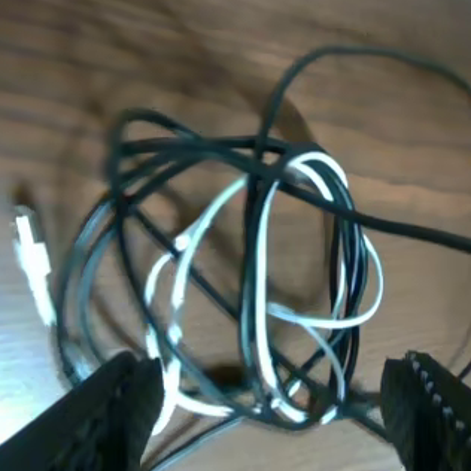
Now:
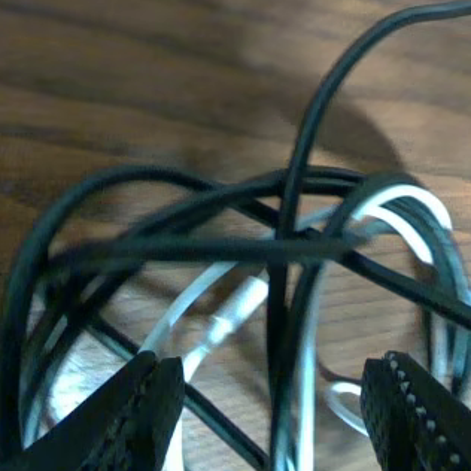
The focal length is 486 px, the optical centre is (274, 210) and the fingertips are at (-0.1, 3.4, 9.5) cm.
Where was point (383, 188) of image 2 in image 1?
[305, 152]
